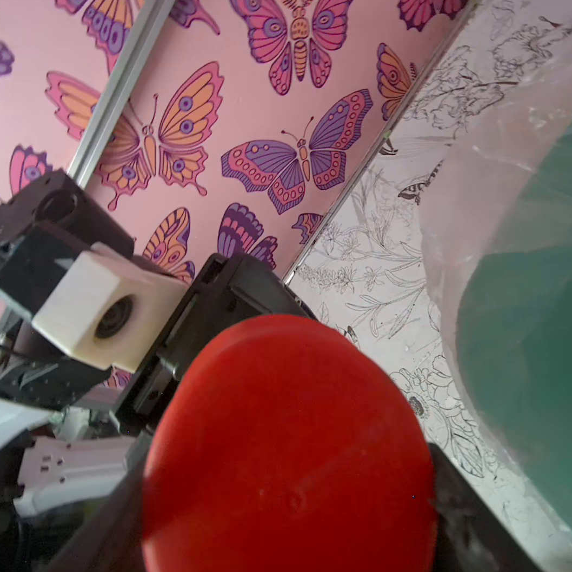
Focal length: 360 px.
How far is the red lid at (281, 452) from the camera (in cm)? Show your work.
Physical size ~ 6.0 cm
Edge pixels: (150, 452), (428, 452)
Size in pixels = 428 - 150 = 278 px
Distance from the camera = focal length * physical size / size in pixels = 360 * 6.0 / 278 = 7.8 cm
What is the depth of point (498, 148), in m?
0.170
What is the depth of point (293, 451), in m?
0.077
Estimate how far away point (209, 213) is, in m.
0.669
